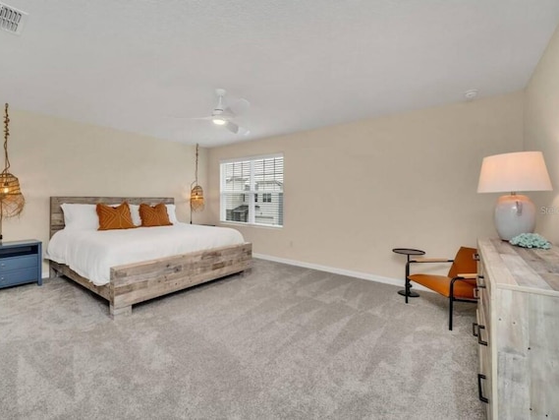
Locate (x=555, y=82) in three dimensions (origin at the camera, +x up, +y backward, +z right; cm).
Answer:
(93, -199, 201)

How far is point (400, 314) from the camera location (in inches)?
109

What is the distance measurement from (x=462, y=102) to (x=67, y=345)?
15.4 ft

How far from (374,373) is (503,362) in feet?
3.07

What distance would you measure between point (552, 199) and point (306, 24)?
226 centimetres

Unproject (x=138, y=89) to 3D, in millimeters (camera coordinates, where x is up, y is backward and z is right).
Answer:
(1327, -2835, -1556)

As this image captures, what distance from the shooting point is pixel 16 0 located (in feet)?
5.16

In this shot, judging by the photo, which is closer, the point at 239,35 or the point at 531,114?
the point at 239,35

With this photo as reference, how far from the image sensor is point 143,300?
2.75 m

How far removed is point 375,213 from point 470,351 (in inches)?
80.8

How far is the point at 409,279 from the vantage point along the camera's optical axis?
294cm

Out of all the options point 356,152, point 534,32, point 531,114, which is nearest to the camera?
point 534,32

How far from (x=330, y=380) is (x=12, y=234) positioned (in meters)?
4.44

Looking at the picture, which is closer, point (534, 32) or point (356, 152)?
point (534, 32)

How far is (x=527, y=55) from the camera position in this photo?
2.27m

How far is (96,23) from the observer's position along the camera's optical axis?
5.82ft

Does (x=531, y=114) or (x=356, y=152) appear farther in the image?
(x=356, y=152)

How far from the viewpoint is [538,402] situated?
1.03 m

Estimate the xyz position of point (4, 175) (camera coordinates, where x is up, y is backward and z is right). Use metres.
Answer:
(0.46, -3.35, -3.64)

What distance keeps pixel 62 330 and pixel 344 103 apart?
3753 millimetres

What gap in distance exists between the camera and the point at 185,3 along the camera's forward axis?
1624mm

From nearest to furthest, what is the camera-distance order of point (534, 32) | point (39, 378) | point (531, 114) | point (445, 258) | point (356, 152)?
point (39, 378), point (534, 32), point (531, 114), point (445, 258), point (356, 152)

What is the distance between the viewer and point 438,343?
2208 millimetres
